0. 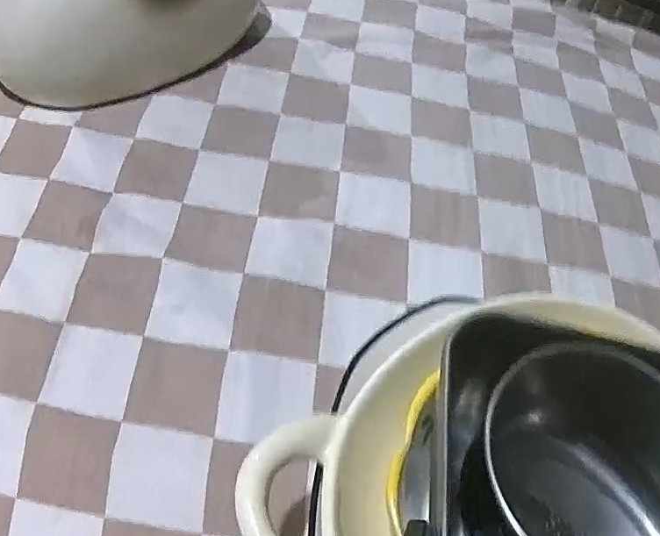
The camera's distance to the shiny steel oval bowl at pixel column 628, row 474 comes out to 16.8 cm.
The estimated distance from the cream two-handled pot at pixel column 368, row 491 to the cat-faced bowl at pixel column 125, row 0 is 26.7 cm.
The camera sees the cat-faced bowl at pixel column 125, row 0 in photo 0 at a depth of 30.8 cm.
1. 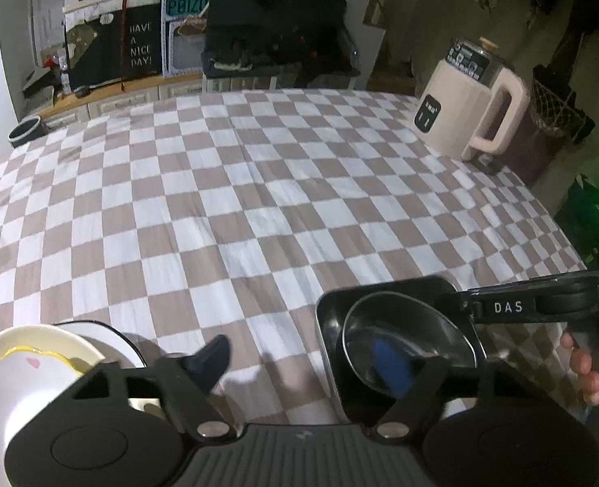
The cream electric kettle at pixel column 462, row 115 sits 40.1 cm from the camera.
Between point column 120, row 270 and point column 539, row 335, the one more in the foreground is point column 120, row 270.
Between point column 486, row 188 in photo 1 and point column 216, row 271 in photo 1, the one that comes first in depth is point column 216, row 271 in photo 1.
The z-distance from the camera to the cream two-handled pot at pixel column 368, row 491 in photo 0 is 18.2 cm.
